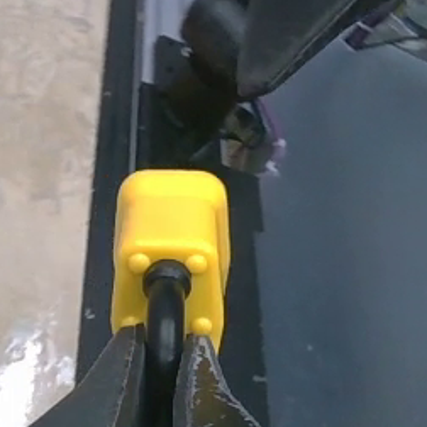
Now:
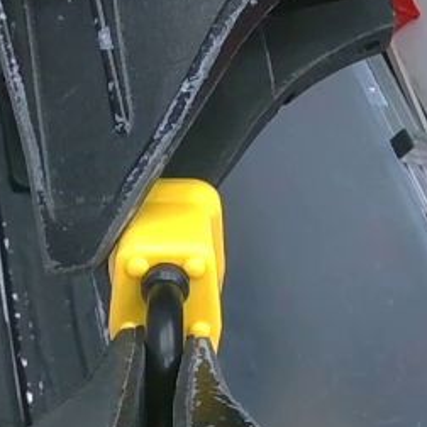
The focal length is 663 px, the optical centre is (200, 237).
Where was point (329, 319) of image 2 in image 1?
[418, 365]
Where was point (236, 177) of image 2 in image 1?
[350, 219]
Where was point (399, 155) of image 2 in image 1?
out of view
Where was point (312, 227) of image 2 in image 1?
[416, 279]
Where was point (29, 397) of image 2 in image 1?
hidden
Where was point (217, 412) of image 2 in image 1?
on the gripper
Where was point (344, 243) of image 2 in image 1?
out of view
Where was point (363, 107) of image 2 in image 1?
out of view
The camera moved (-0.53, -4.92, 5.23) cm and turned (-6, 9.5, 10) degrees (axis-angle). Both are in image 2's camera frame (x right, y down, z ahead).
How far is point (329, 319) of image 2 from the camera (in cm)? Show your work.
Same point in image 1: (418, 365)
Lens distortion: small
Corrected for the turn = (418, 365) rotated by (6, -9.5, -10) degrees = (312, 262)
Disparity in y = 262 - 319 = -57 px
Pixels from centre = 262 - 237 = 25 px
Depth = (focal length · move down - pixels from centre · move ahead) / disparity = (663 · (-4.92) - 25 · 5.23) / (-57) = (-3261.96 - 130.75) / (-57) = -3392.71 / (-57) = 59.5 cm
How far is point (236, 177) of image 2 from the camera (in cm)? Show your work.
Same point in image 1: (350, 219)
Lens distortion: small
Corrected for the turn = (350, 219) rotated by (6, -9.5, -10) degrees = (228, 134)
Disparity in y = 134 - 177 = -43 px
Pixels from centre = 134 - 237 = -103 px
Depth = (focal length · move down - pixels from centre · move ahead) / disparity = (663 · (-4.92) - (-103) · 5.23) / (-43) = (-3261.96 - (-538.69)) / (-43) = -2723.27 / (-43) = 63.3 cm
